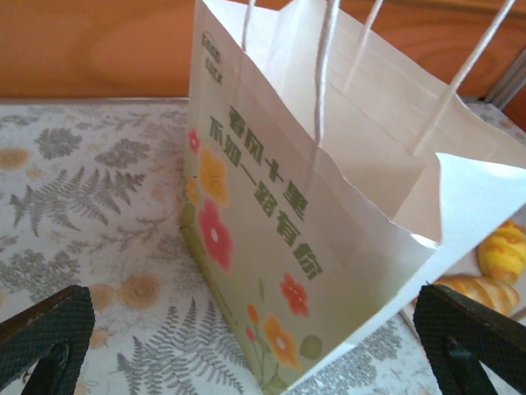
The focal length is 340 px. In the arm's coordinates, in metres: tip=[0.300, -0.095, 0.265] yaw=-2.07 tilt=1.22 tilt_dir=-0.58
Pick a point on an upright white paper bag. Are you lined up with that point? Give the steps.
Upright white paper bag: at (317, 238)
Where the gripper would land if lowered vertically: below the picture
Error right in the picture: about 0.041 m
Error up in the picture: about 0.054 m
Picture right, in the arm's axes = (cos(yaw), sin(yaw)) = (cos(-2.07), sin(-2.07)) = (-0.479, -0.878)
Picture up, in the arm's axes = (-sin(yaw), cos(yaw)) = (0.878, -0.479)
Move = error right * picture right + error up * picture up = 0.041 * (-0.479, -0.878) + 0.054 * (0.878, -0.479) = (0.028, -0.062) m
New position = tip + move = (0.300, -0.095) + (0.028, -0.062) = (0.328, -0.157) m
Distance to move = sqrt(0.028^2 + (-0.062)^2) = 0.068 m
Lined up (within 0.02 m)? 0.068 >= 0.02, so no
